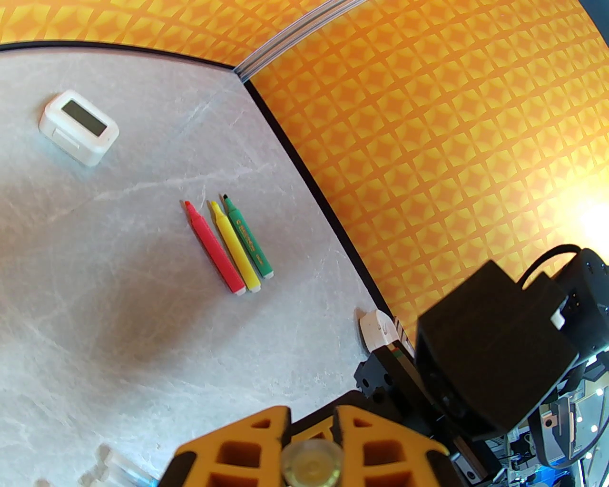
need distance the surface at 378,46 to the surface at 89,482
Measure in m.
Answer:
Around 0.823 m, point to point.
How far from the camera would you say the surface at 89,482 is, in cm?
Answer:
Somewhere near 13.6 cm.
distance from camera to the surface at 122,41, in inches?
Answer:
Depth: 13.4 in.
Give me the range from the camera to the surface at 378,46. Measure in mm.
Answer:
Somewhere near 572 mm.
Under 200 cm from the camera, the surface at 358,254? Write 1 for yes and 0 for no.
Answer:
1
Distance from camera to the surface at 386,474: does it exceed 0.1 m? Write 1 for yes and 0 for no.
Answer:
0
